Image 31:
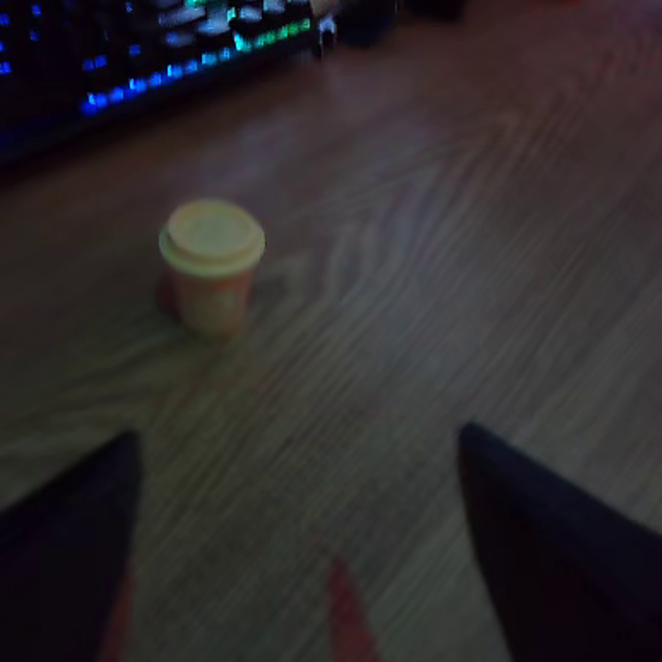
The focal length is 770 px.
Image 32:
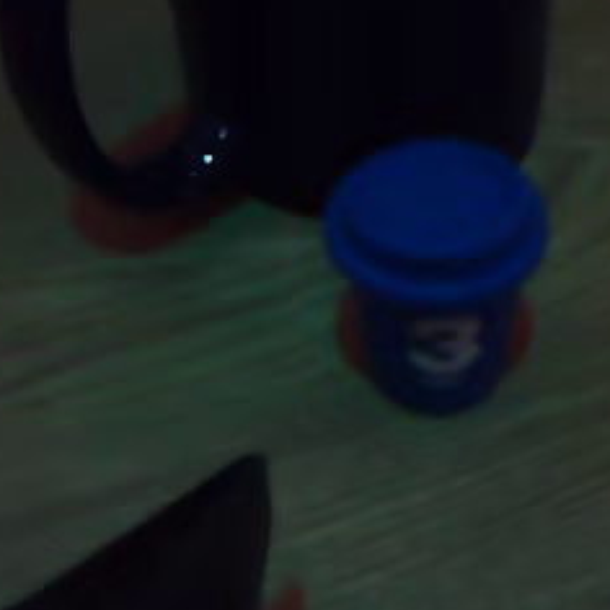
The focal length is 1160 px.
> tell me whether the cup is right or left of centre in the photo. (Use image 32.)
Right
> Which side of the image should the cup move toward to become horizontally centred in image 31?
Right
